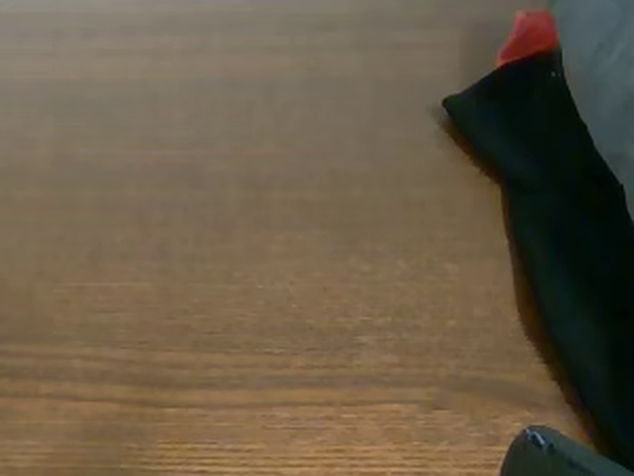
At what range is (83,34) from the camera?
20.00 inches

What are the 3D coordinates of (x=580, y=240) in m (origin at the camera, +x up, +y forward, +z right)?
(0.000, 0.353, 0.121)

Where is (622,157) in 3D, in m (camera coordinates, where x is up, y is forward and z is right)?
(0.037, 0.342, 0.136)

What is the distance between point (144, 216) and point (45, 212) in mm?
54

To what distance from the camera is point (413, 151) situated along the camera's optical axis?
0.42m

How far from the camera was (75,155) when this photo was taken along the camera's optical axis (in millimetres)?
392

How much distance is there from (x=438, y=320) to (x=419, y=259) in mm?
40

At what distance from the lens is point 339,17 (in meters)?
0.56

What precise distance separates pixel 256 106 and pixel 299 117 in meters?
0.03

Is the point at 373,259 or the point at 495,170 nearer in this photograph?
the point at 373,259

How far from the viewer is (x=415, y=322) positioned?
1.061ft

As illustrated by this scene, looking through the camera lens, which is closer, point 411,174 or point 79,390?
point 79,390

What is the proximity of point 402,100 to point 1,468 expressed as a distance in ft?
1.10

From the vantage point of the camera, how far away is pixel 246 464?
26.0 centimetres

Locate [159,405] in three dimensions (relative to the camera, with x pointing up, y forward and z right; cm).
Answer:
(-6.8, 27.4, -6.4)

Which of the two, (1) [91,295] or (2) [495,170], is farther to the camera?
(2) [495,170]

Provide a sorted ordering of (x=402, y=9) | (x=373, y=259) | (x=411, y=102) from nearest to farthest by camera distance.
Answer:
(x=373, y=259)
(x=411, y=102)
(x=402, y=9)

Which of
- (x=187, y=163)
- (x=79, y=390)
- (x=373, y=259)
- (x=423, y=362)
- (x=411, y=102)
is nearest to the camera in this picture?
(x=79, y=390)

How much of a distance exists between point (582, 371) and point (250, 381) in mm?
132

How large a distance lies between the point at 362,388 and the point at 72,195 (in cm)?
18.7

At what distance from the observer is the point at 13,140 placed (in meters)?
0.40

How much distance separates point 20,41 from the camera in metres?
0.49

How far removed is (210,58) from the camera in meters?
0.49
